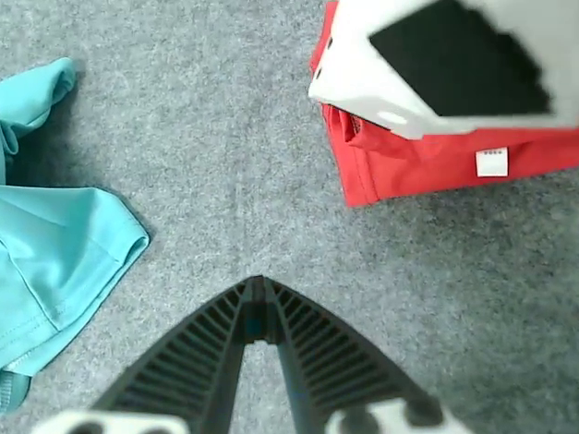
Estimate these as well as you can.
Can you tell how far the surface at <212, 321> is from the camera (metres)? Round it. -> 0.11
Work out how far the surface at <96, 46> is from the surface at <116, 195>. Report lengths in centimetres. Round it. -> 13
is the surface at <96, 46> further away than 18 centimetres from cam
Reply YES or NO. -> YES
